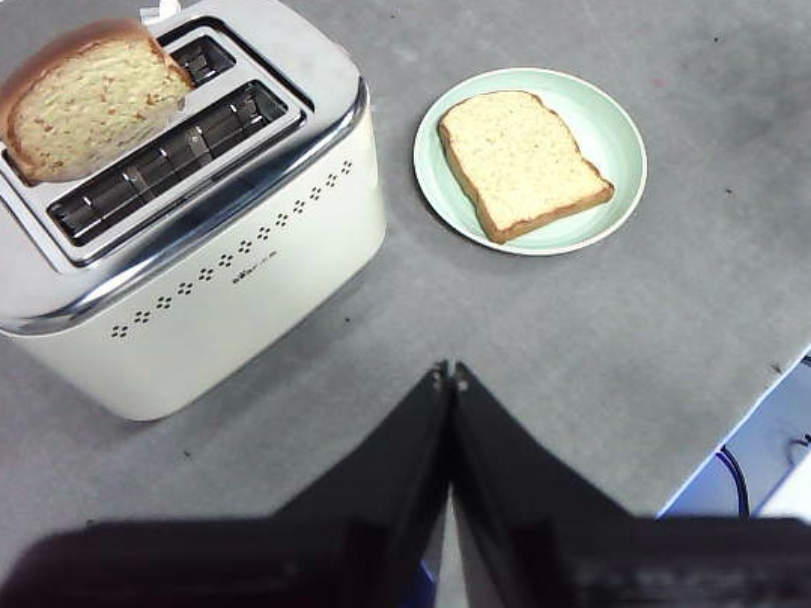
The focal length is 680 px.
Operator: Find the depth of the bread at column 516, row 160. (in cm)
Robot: 59.6 cm
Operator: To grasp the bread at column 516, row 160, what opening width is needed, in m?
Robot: 0.111 m
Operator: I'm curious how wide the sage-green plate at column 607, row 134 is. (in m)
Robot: 0.207 m
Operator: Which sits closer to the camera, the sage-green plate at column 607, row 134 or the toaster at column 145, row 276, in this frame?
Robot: The toaster
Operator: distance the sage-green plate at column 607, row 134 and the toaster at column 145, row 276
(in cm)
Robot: 42.9 cm
